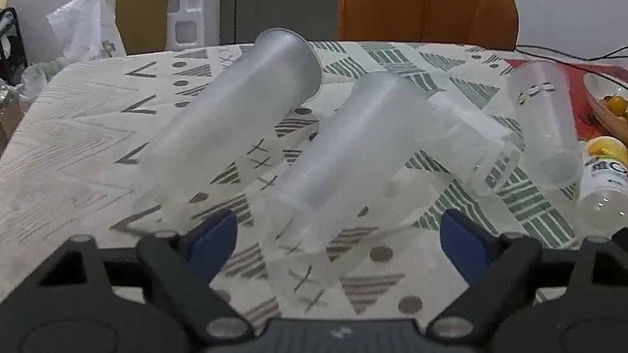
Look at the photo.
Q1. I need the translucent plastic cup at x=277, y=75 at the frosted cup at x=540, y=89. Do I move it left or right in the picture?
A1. Right

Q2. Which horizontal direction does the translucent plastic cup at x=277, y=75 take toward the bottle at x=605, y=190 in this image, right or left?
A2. Right

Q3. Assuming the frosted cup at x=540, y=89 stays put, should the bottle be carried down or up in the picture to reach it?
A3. Up

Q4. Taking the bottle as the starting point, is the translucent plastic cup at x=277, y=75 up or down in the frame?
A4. Up

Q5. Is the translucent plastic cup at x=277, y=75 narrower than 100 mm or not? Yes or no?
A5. Yes

